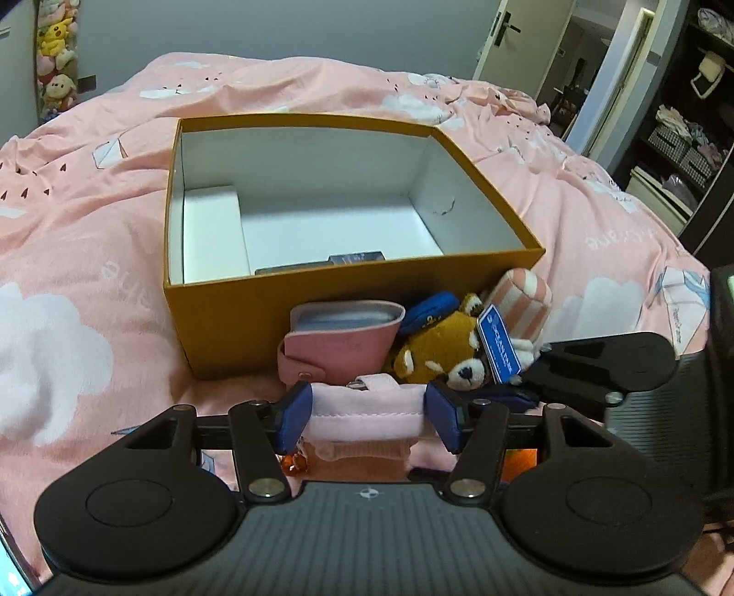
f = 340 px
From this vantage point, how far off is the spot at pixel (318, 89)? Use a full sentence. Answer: The range from the camera to the spot at pixel (318, 89) is 0.553 m.
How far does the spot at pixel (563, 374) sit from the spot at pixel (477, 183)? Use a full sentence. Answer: The distance separating the spot at pixel (477, 183) and the spot at pixel (563, 374) is roughly 0.233 m.
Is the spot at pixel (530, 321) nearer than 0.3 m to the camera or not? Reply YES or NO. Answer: YES.
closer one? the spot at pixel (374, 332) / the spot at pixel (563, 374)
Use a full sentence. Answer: Depth-wise, of the spot at pixel (374, 332) and the spot at pixel (563, 374), the nearer is the spot at pixel (563, 374).
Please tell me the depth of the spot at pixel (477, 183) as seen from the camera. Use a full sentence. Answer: In this image, the depth of the spot at pixel (477, 183) is roughly 0.329 m.
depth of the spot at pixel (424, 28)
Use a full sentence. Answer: The distance between the camera and the spot at pixel (424, 28) comes out to 1.456 m.
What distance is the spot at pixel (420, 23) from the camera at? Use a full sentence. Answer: The camera sees the spot at pixel (420, 23) at a depth of 1.432 m.
